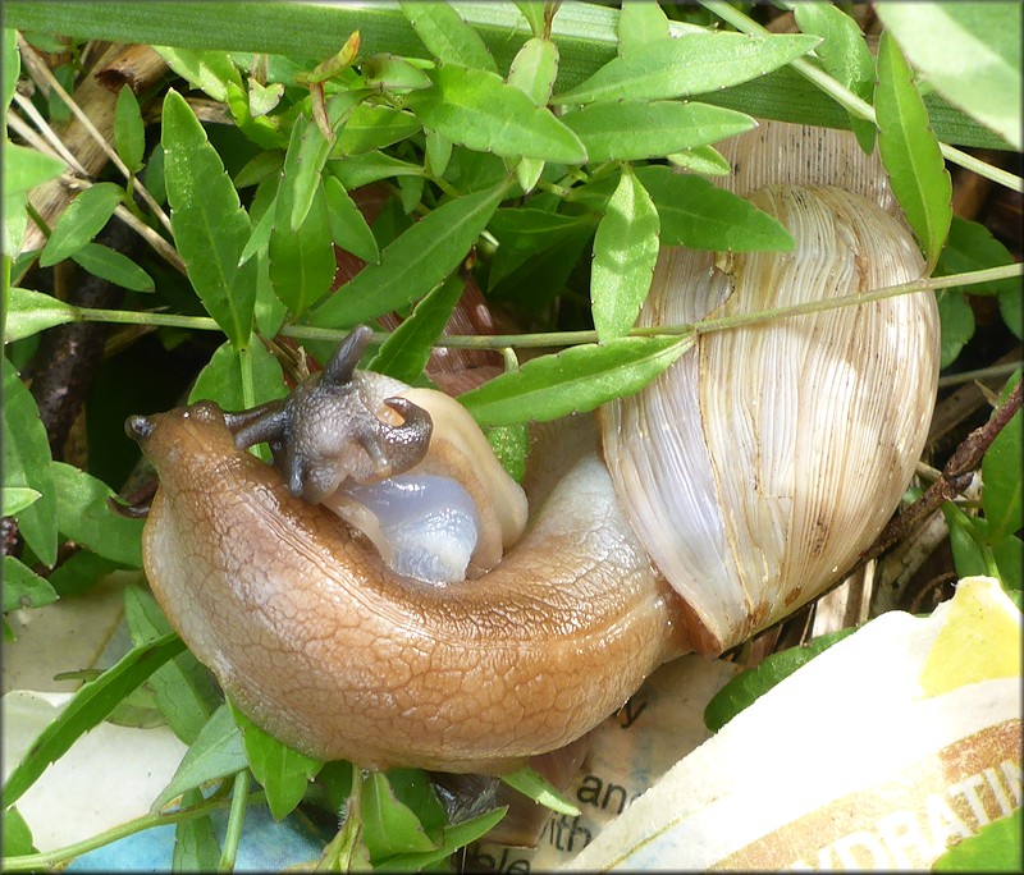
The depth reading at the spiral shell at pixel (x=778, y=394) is 16.4 centimeters.
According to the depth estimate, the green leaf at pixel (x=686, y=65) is 14.8 centimeters from the camera.
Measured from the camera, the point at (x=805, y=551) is 16.5 centimeters away.
